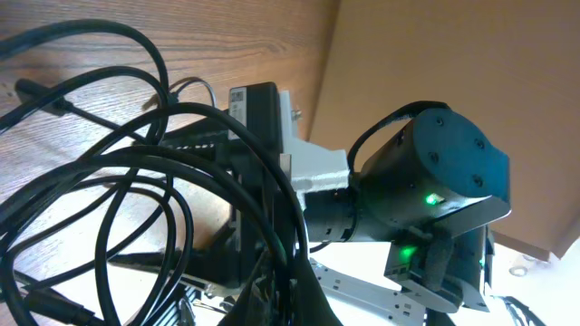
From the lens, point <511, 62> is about 68.9 centimeters away.
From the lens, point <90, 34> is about 20.7 centimeters away.
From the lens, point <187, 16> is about 28.8 centimeters away.
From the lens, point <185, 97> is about 32.7 centimeters away.
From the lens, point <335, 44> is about 82.8 centimeters away.
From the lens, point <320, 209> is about 20.3 centimeters away.
